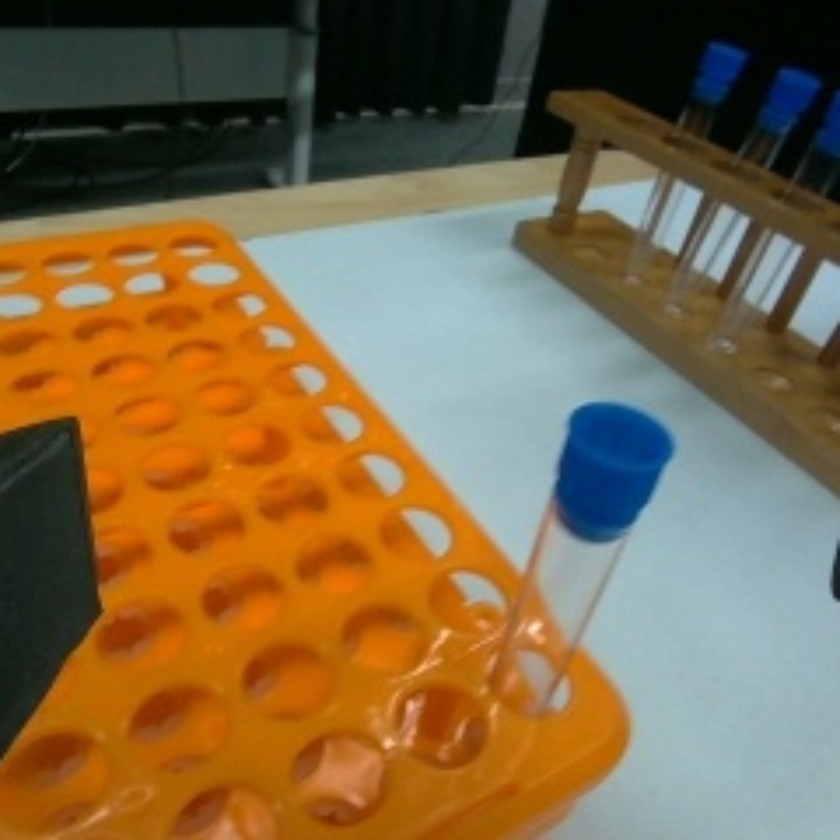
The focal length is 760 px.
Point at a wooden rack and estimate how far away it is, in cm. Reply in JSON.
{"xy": [785, 383], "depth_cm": 33.2}
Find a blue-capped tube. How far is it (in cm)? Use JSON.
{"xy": [617, 453], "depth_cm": 11.6}
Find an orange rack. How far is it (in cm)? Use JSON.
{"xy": [271, 708], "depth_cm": 15.0}
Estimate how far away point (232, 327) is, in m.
0.247
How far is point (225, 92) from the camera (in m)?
1.716
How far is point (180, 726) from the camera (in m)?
0.146
